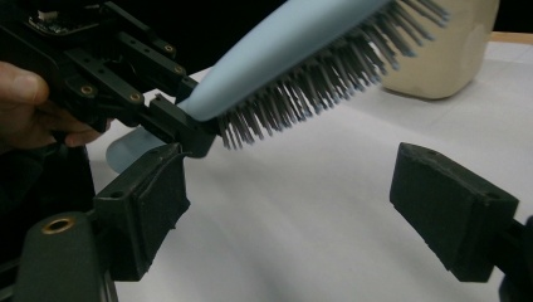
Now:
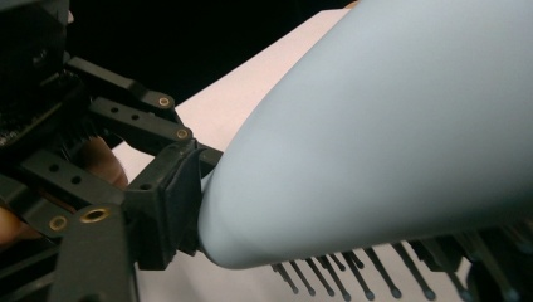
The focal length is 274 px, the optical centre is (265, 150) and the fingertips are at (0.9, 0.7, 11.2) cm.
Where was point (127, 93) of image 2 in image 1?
[144, 34]
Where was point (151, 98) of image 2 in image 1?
[160, 43]
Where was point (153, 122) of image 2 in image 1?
[159, 57]
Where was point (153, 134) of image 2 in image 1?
[158, 64]
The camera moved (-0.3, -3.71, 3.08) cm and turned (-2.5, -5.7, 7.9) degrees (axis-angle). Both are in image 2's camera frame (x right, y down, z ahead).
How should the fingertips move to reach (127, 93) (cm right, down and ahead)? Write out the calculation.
In image 1: (144, 34)
Lens distortion: small
With the camera's turn undone = (144, 34) rotated by (2.5, 5.7, -7.9) degrees = (158, 40)
Shift in y = 40 − 93 = -53 px
Pixels from centre = 40 − 150 = -110 px
Depth = (focal length × move down − pixels from centre × move ahead) ÷ shift = (274 × (-3.71) − (-110) × 3.08) ÷ (-53) = (-1016.54 − (-338.8)) ÷ (-53) = -677.74 ÷ (-53) = 12.8 cm
Right of the camera = (x − centre x) × depth ÷ focal length = (127 − 265) × 12.8 ÷ 274 = -6.4 cm
Down from the camera = (y − centre y) × depth ÷ focal length = (93 − 150) × 12.8 ÷ 274 = -2.7 cm
Offset = (right, down, depth) − fingertips = (-6.4, -2.7, 12.8) − (0.9, 0.7, 11.2) = (-7.3, -3.4, 1.6) cm
Is that point where the fingertips would close? no
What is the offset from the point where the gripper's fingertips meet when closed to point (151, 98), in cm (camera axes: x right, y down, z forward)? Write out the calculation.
In image 1: (160, 43)
Lens distortion: small
With the camera's turn undone = (160, 43) rotated by (2.5, 5.7, -7.9) degrees = (175, 46)
Shift in y = 46 − 98 = -52 px
Pixels from centre = 46 − 150 = -104 px
Depth = (focal length × move down − pixels from centre × move ahead) ÷ shift = (274 × (-3.71) − (-104) × 3.08) ÷ (-52) = (-1016.54 − (-320.32)) ÷ (-52) = -696.22 ÷ (-52) = 13.4 cm
Right of the camera = (x − centre x) × depth ÷ focal length = (151 − 265) × 13.4 ÷ 274 = -5.6 cm
Down from the camera = (y − centre y) × depth ÷ focal length = (98 − 150) × 13.4 ÷ 274 = -2.5 cm
Offset = (right, down, depth) − fingertips = (-5.6, -2.5, 13.4) − (0.9, 0.7, 11.2) = (-6.5, -3.2, 2.2) cm
Is that point where the fingertips would close? no
